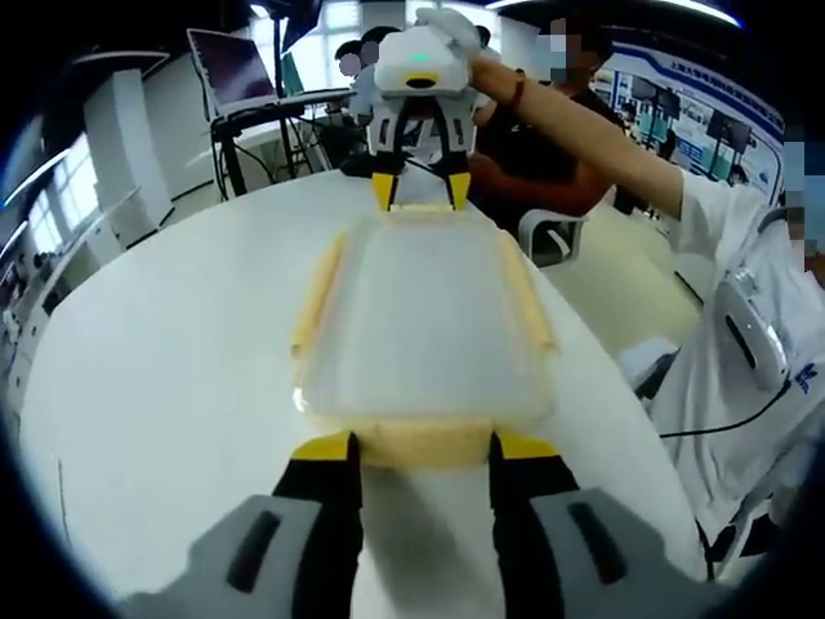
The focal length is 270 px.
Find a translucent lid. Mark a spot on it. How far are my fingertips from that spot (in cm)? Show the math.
Where the fingertips would meet: pixel (414, 413), depth ≈ 12.4 cm
Translucent lid: pixel (422, 335), depth ≈ 16.0 cm
Ahead = object depth - fingertip depth = 16.0 - 12.4 = 3.6 cm
Right of the fingertips ≈ 0.4 cm
Down from the fingertips ≈ -3.4 cm
Distance = sqrt(ahead^2 + right^2 + down^2) = sqrt(3.6^2 + 0.4^2 + (-3.4)^2) = 5.0 cm
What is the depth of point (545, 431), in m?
0.121
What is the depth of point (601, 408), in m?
0.125
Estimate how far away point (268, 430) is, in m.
0.122
